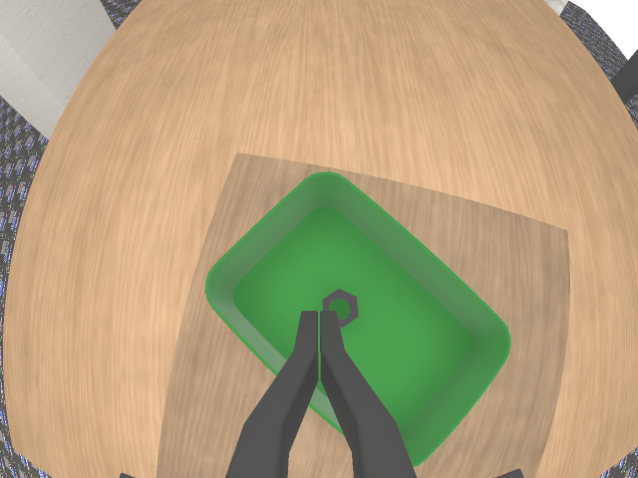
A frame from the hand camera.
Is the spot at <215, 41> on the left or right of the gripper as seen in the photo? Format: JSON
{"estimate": "left"}
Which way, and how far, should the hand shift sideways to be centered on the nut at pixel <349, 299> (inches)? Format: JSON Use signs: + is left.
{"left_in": -0.9}
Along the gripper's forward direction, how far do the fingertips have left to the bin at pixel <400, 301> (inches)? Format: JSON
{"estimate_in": 2.8}
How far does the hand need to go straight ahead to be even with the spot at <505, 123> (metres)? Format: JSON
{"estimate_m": 0.201}
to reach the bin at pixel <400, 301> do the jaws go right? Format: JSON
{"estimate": true}
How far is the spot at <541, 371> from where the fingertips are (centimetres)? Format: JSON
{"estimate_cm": 23.8}
